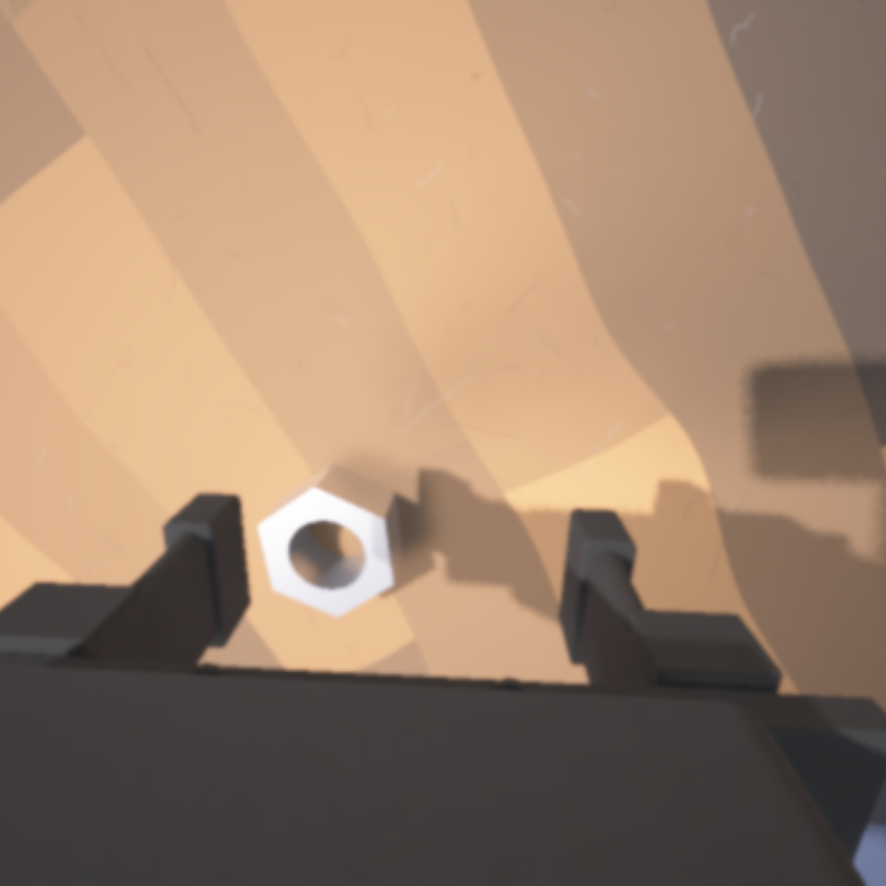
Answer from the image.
forward end effector travel left to the spot at x=769, y=511: 61 mm
offset from gripper axis to the nut at pixel x=326, y=568: left by 33 mm / down by 39 mm
gripper-frame vertical shift to the spot at x=12, y=241: up by 64 mm
sideways move to the spot at x=769, y=511: right by 109 mm
lateral correction for the spot at x=12, y=241: left
